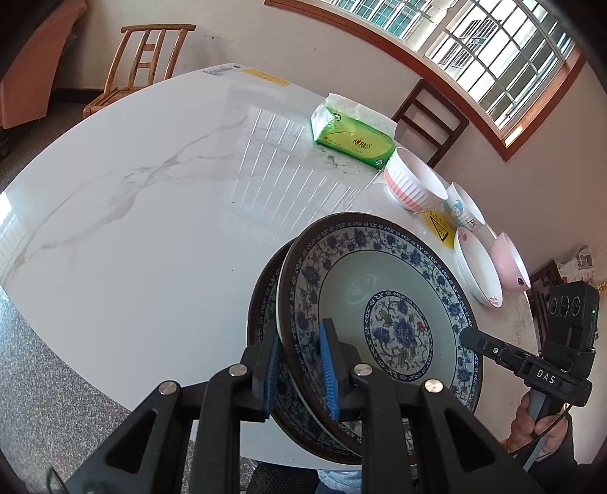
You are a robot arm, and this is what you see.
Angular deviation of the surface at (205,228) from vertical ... 90°
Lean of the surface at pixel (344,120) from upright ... 54°
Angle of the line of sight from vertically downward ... 42°
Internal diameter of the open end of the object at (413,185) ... 0.11 meters
